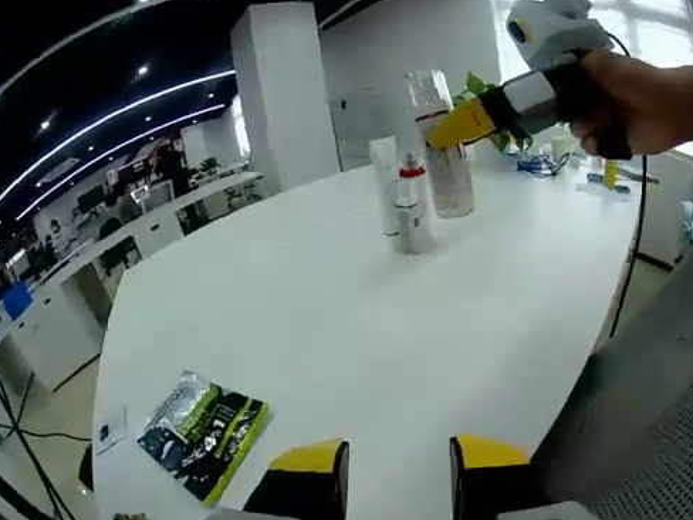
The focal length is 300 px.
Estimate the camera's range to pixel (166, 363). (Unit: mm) about 351 mm
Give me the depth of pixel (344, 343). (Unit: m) about 0.316 m
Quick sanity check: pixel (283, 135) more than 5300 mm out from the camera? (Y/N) N
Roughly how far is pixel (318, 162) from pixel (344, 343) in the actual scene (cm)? about 296.0 cm
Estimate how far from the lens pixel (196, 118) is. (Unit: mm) about 4804 mm
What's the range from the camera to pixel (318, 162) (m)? about 3.043 m
